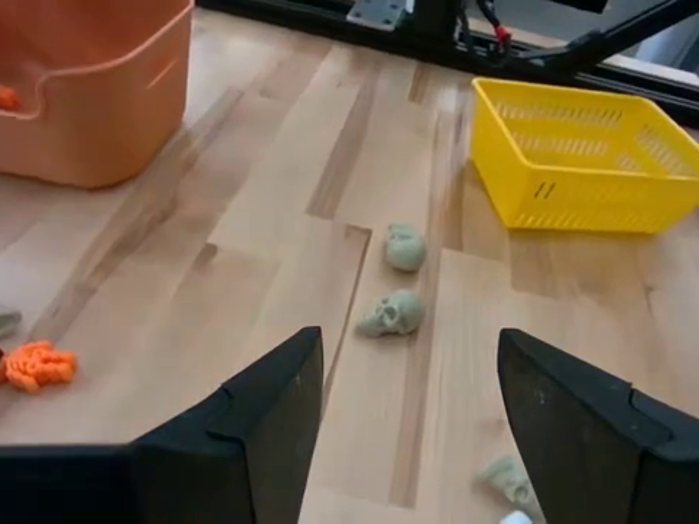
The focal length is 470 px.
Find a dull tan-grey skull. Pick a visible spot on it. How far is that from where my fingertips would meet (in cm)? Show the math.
Where the fingertips would meet: at (413, 348), depth ≈ 11.0 cm
Dull tan-grey skull: at (389, 315), depth ≈ 23.2 cm
Ahead = object depth - fingertip depth = 23.2 - 11.0 = 12.2 cm
Right of the fingertips ≈ 0.0 cm
Down from the fingertips ≈ 0.5 cm
Distance = sqrt(ahead^2 + right^2 + down^2) = sqrt(12.2^2 + 0.0^2 + 0.5^2) = 12.2 cm
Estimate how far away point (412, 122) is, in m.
0.392
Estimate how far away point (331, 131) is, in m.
0.361
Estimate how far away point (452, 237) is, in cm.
29.8
